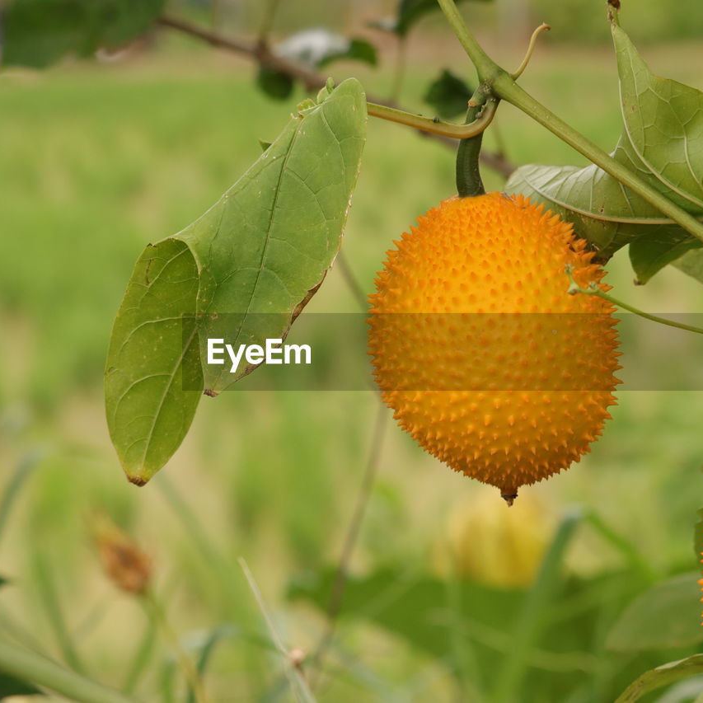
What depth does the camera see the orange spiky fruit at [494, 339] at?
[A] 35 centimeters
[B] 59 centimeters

B

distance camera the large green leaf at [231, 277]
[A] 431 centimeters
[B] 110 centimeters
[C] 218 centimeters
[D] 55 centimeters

D

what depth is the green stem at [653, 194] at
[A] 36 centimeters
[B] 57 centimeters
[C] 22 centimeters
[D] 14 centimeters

B

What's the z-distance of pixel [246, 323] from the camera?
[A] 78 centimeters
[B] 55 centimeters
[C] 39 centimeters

B

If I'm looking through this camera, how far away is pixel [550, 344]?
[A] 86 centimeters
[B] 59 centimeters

B

